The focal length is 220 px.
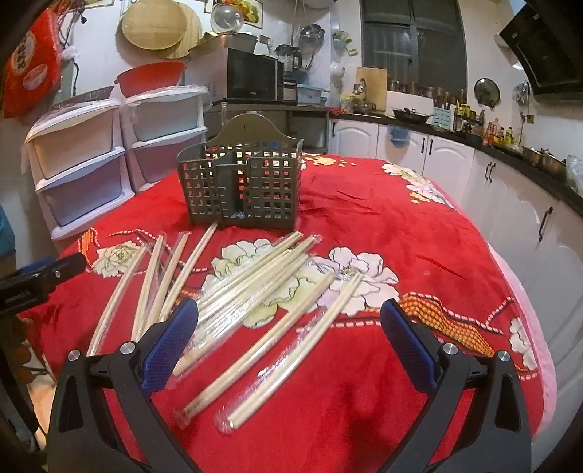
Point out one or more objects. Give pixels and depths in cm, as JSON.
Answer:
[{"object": "worktop", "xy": [383, 226], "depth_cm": 31.2}, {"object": "perforated utensil holder", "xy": [241, 182], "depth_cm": 30.0}]

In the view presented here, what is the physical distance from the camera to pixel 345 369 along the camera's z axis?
0.14 m

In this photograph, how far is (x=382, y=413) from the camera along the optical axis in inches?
4.25

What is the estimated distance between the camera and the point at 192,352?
0.502ft

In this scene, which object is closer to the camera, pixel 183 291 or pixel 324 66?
pixel 183 291

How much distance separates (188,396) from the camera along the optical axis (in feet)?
0.40

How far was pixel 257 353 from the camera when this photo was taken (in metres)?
0.16

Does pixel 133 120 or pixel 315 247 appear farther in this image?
pixel 133 120

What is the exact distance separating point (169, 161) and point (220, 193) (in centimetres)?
59.3

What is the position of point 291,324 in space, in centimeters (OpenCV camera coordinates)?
(0.2, 7.4, 18.3)

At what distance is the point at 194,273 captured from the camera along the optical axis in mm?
237

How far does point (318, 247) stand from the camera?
282 millimetres

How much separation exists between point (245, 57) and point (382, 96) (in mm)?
1603

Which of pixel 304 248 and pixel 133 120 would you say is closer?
pixel 304 248

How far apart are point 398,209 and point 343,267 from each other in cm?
18.4

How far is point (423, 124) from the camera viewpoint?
1.38m

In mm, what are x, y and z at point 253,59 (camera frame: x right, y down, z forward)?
(-176, -875, 818)

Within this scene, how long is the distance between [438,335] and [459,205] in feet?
6.02
